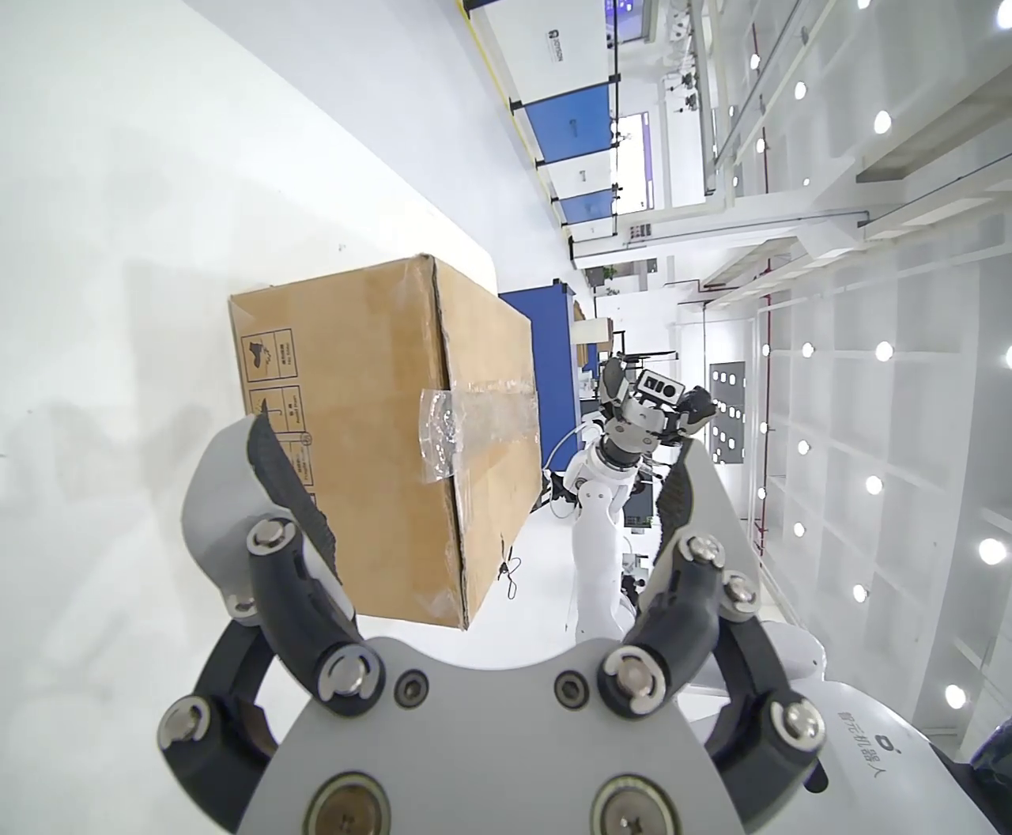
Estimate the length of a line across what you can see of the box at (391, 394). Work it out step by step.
Physical size ≈ 23.6 cm
Edge pixels: (372, 267), (427, 622)
Size in pixels = √((427 - 372)² + (622 - 267)²) = 359 px
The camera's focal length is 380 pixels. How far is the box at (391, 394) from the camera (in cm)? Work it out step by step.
Depth = focal length × physical size / size in pixels = 380 × 23.6 / 359 = 25.0 cm
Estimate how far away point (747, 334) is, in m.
8.240
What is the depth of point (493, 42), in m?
2.981
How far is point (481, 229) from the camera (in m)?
2.852
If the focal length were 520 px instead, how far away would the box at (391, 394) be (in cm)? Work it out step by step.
Depth = focal length × physical size / size in pixels = 520 × 23.6 / 359 = 34.2 cm
